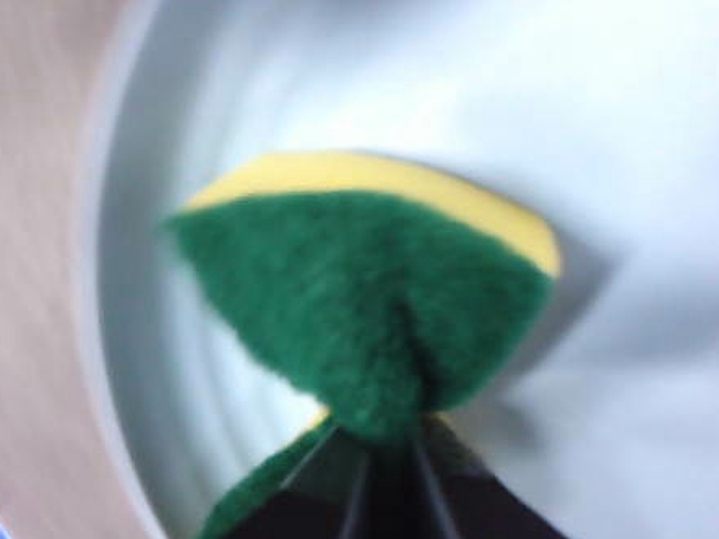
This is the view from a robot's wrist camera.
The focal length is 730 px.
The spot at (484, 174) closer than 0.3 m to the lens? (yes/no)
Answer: yes
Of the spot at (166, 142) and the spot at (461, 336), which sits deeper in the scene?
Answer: spot at (166, 142)
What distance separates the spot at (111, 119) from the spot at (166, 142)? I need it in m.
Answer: 0.014
